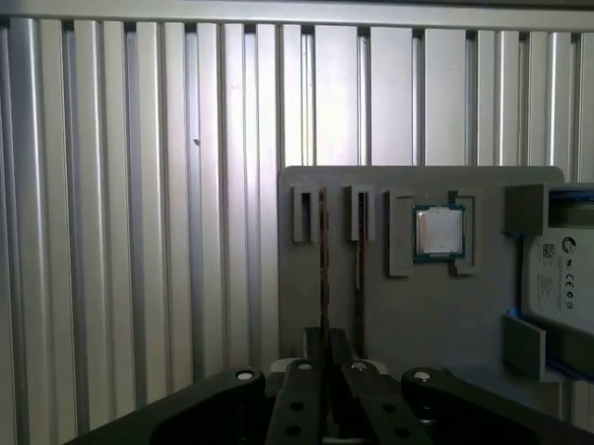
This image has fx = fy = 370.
Do you see a slatted aluminium table anywhere? Return a boolean.
true
Estimate how far from the lens the surface at (49, 302) is. Report lengths in metres.
about 0.25 m
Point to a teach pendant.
The camera can't see the teach pendant from here.
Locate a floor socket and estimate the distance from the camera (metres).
I can't find the floor socket in this picture.
Locate the CPU with one point.
(437, 233)
Can the camera see the hard drive right now? Return a boolean.
true
